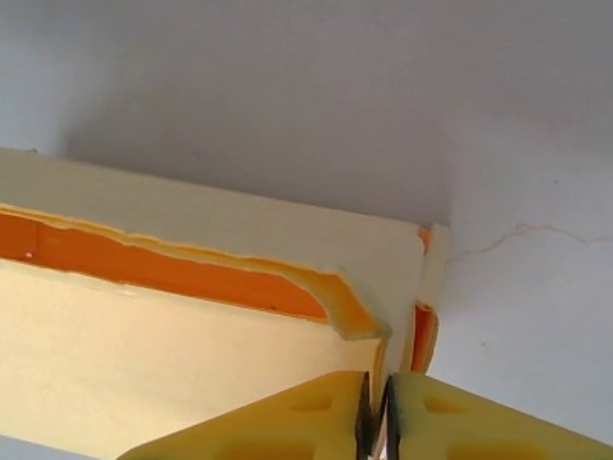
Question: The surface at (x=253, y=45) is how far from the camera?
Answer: 8.6 in

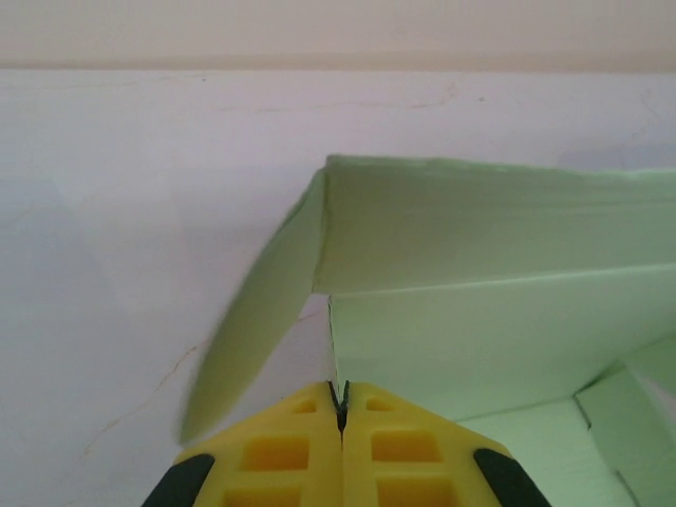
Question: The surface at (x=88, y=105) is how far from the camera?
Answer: 13.5 in

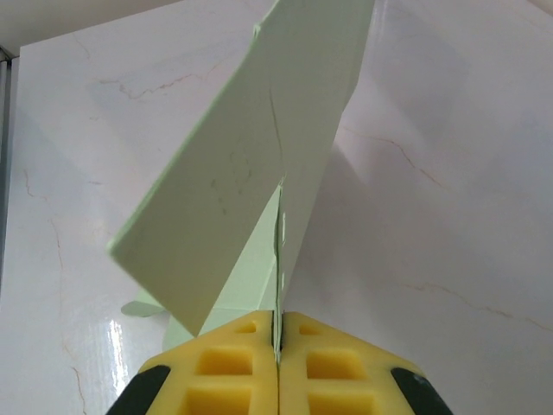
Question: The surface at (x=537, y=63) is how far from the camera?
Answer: 15.6 in

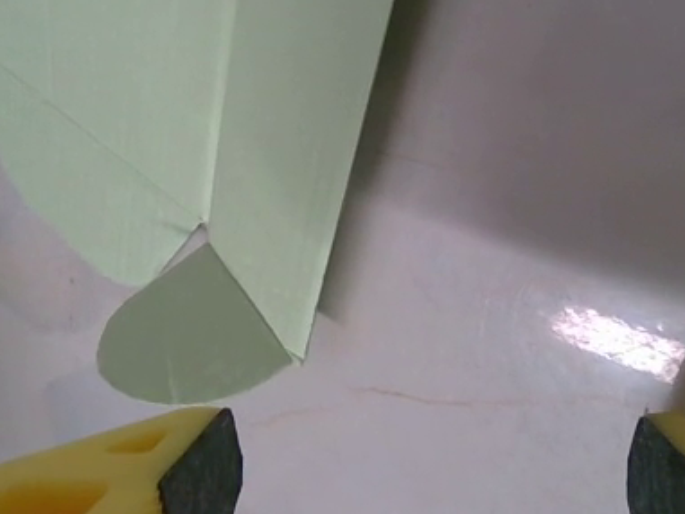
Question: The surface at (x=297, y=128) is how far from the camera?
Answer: 4.9 in

